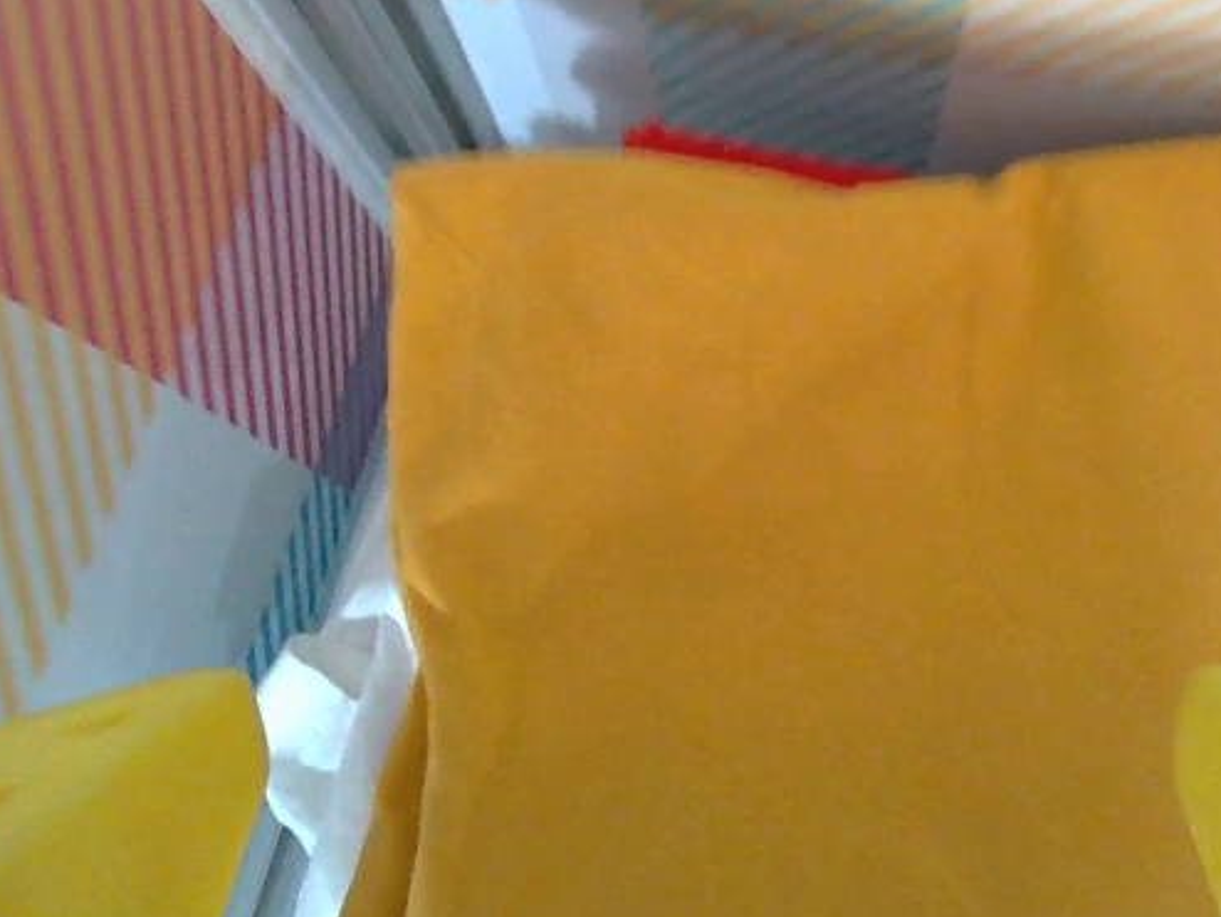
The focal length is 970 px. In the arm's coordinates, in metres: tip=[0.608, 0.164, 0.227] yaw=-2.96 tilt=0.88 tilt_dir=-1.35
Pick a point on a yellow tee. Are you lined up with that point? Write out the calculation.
Yellow tee: at (923, 500)
Where the gripper would land if it went straight down: (742, 757)
Error right in the picture ≈ 0.040 m
Error up in the picture ≈ 0.051 m
Picture right, in the arm's axes = (cos(yaw), sin(yaw)) = (cos(-2.96), sin(-2.96)) = (-0.984, -0.181)
Picture up, in the arm's axes = (-sin(yaw), cos(yaw)) = (0.181, -0.984)
Move = error right × picture right + error up × picture up = 0.040 × (-0.984, -0.181) + 0.051 × (0.181, -0.984) = (-0.030, -0.057) m
New position = tip + move = (0.608, 0.164) + (-0.030, -0.057) = (0.578, 0.107) m
Distance to move = √((-0.030)² + (-0.057)²) = 0.064 m
Lined up (within 0.02 m)? 0.064 ≥ 0.02, so no
